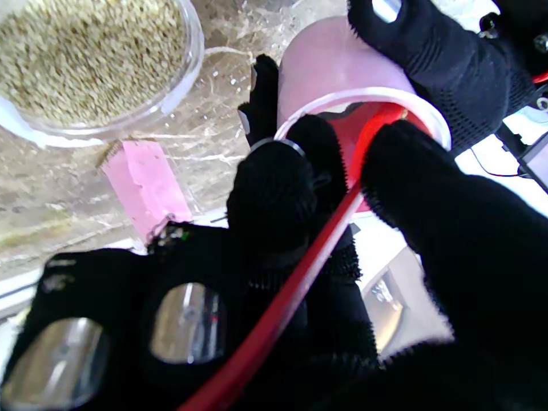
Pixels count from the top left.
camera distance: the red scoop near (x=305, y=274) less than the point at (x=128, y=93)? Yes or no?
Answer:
Yes
